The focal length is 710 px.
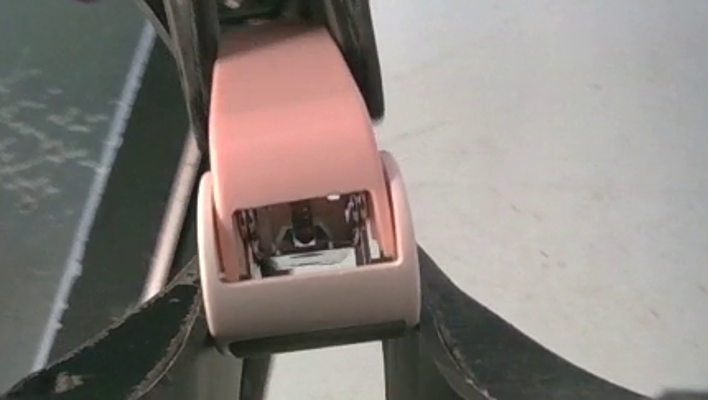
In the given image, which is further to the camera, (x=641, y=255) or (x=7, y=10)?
(x=7, y=10)

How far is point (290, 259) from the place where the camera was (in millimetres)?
96

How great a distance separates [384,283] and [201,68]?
0.050 m

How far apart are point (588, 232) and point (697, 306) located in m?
0.050

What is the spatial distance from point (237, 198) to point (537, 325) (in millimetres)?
233

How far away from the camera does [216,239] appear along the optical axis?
0.308ft

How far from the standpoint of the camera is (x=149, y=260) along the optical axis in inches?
15.93

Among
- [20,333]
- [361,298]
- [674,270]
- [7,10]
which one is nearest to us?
[361,298]

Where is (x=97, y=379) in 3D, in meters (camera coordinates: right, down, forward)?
(-0.027, 0.018, 0.073)

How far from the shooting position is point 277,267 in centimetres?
9.6

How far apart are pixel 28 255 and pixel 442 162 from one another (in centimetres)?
28.1

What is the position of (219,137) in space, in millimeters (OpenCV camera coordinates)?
(-19, -9, 99)

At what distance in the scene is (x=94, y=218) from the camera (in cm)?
44.0

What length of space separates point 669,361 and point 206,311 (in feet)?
0.762

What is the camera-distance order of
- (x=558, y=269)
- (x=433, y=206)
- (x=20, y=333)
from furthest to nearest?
(x=20, y=333)
(x=433, y=206)
(x=558, y=269)

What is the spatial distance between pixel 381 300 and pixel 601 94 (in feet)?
0.870

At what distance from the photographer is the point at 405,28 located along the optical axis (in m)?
0.394

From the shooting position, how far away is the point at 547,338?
0.298m

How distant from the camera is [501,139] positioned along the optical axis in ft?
1.122

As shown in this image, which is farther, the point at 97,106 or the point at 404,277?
the point at 97,106

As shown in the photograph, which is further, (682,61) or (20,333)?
(20,333)

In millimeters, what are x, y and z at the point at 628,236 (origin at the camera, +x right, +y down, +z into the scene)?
(113, 15, 299)

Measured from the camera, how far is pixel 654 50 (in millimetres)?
324
